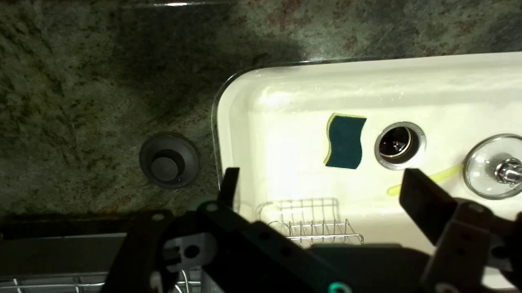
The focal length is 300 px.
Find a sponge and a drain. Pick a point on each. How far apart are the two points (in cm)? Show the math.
Sponge: pixel (345, 142), depth ≈ 64.8 cm
Drain: pixel (401, 145), depth ≈ 66.7 cm
Offset across the image ≈ 12.9 cm
Depth offset = 66.7 − 64.8 = 1.9 cm
Straight-line distance = √(offset across the image² + depth offset²) = √(12.9² + 1.9²) = 13.0 cm
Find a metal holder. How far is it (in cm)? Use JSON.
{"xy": [321, 235], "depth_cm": 68.4}
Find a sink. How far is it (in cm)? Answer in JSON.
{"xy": [287, 142], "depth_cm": 64.5}
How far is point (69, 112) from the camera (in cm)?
40.6
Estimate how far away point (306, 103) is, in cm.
61.5
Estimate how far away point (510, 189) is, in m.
0.673
